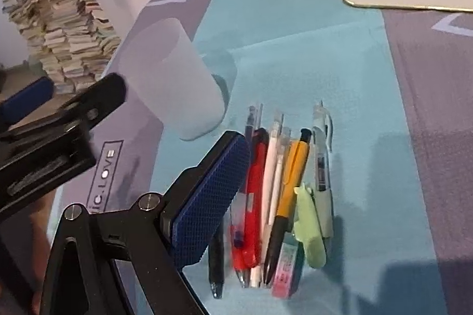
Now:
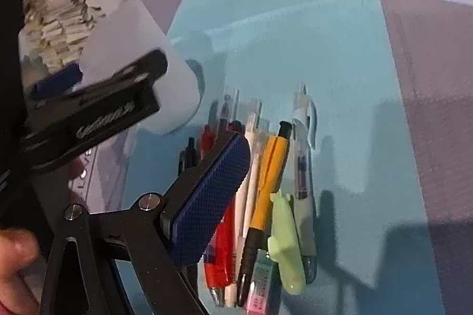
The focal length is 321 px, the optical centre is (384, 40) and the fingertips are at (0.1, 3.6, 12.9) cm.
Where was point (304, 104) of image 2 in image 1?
[322, 115]
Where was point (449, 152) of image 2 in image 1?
[446, 159]
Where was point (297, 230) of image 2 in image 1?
[318, 216]
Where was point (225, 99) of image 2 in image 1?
[250, 110]
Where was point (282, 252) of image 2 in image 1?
[306, 234]
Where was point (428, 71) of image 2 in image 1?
[427, 92]
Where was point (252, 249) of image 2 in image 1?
[278, 234]
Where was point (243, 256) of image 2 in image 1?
[270, 240]
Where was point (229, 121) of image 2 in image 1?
[254, 128]
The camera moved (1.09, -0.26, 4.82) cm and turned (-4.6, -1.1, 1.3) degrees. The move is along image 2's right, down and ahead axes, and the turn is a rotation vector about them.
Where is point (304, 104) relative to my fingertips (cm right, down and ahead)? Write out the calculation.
Same point in image 1: (322, 115)
Lens distortion: small
Corrected for the turn = (322, 115) rotated by (4.6, 1.1, -1.3) degrees = (331, 89)
Shift in x = 331 - 304 = 27 px
Pixels from centre = 331 - 384 = -53 px
Depth = (focal length * move right - pixels from centre * move ahead) / shift = (321 * 1.09 - (-53) * 4.82) / 27 = (349.89 - (-255.46)) / 27 = 605.35 / 27 = 22.4 cm
Right of the camera ≈ -5.8 cm
Down from the camera ≈ 4.7 cm
Offset = (right, down, depth) - fingertips = (-5.8, 4.7, 22.4) - (0.1, 3.6, 12.9) = (-5.9, 1.1, 9.5) cm
Is that point where the fingertips would close? no
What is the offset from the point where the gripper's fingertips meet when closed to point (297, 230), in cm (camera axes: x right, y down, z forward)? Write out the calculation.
Same point in image 1: (318, 216)
Lens distortion: too large to triangulate
Estimated depth ≈ 15.8 cm
Right of the camera ≈ -5.1 cm
Down from the camera ≈ 11.0 cm
Offset = (right, down, depth) - fingertips = (-5.1, 11.0, 15.8) - (0.1, 3.6, 12.9) = (-5.2, 7.4, 2.9) cm
Is that point where the fingertips would close? no
